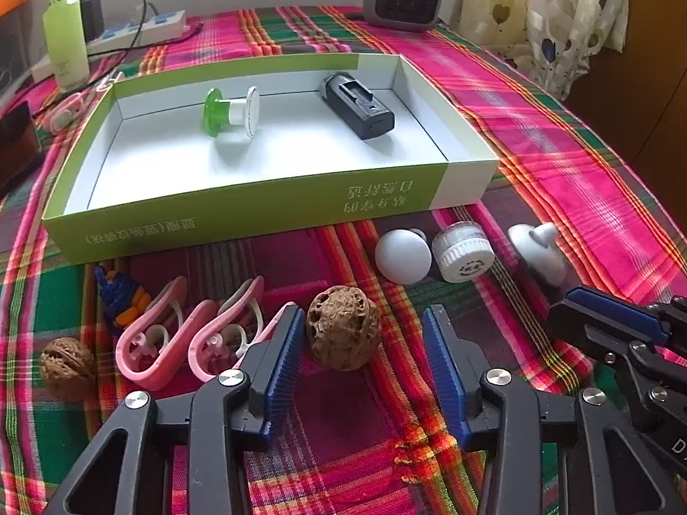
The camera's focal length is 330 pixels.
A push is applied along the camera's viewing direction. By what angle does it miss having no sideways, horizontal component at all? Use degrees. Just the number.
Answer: 35
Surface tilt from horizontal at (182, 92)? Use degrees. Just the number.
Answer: 83
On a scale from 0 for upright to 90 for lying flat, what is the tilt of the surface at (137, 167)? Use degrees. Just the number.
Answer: 89
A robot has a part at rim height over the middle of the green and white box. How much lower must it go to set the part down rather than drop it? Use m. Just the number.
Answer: 0.03
